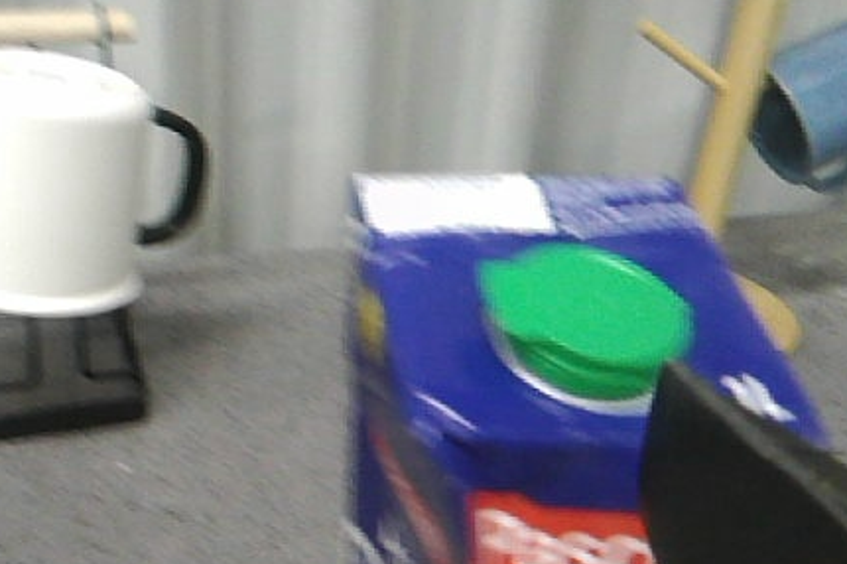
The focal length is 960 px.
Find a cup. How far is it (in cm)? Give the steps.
Location: (26, 225)
Endpoints: (43, 317), (74, 58)
Size in the image = √((74 - 43)² + (317 - 58)²) = 261 px
Actual size ≈ 10.3 cm
Distance from the camera = focal length · actual size / size in the image = 960 · 10.3 / 261 = 37.9 cm
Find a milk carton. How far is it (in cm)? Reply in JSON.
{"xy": [522, 304], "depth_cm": 16.7}
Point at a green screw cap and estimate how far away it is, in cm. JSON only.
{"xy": [587, 318], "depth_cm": 16.5}
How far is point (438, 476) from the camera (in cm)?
16.7
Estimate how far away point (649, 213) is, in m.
0.203
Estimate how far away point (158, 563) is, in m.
0.376
